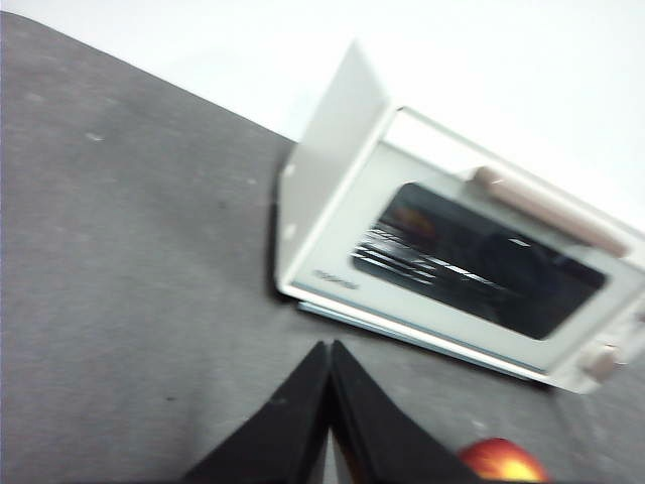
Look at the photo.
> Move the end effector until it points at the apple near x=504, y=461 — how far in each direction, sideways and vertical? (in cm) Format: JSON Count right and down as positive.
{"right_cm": 11.3, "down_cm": 16.9}
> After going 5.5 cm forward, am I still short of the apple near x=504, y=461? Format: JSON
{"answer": true}
